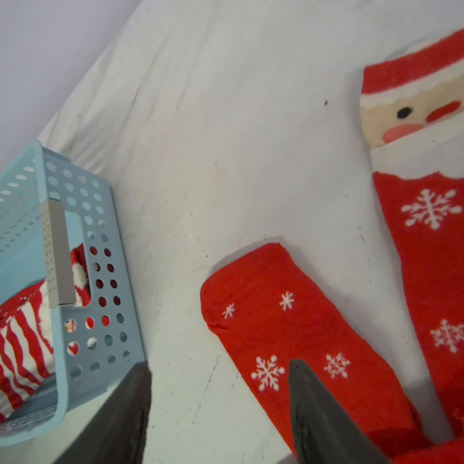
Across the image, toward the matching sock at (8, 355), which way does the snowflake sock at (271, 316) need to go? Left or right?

left

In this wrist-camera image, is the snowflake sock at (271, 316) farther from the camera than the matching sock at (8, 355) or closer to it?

closer

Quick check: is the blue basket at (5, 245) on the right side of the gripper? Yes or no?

no

